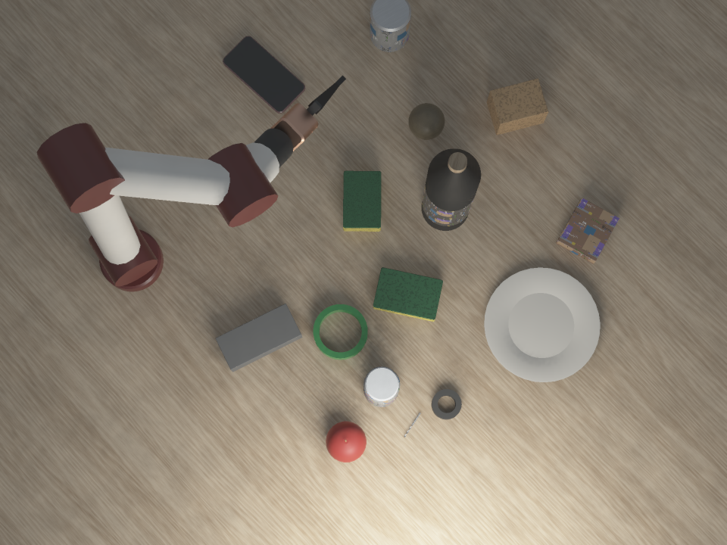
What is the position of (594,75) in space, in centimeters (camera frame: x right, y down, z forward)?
(43.0, -36.8, 234.1)

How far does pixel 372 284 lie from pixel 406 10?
19.48 inches

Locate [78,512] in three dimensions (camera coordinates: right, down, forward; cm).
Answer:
(-49.8, 41.8, 219.4)

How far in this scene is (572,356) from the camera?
7.326ft

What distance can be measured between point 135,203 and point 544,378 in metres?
0.802

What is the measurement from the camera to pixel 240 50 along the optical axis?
2341mm

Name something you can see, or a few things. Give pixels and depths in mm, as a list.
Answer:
- jar (381, 386): 2120 mm
- bottle (450, 188): 2038 mm

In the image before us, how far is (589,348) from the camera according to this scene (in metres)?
2.233

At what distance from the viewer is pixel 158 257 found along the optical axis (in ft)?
7.353

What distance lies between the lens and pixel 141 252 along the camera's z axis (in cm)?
214.6

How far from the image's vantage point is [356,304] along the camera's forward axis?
89.02 inches

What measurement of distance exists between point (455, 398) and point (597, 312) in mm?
299

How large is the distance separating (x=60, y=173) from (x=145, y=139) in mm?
644

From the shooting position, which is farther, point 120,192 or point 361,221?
point 361,221

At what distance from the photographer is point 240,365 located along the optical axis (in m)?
2.213

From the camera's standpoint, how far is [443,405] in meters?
2.228

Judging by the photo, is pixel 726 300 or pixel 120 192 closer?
pixel 120 192

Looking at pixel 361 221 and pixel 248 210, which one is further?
pixel 361 221
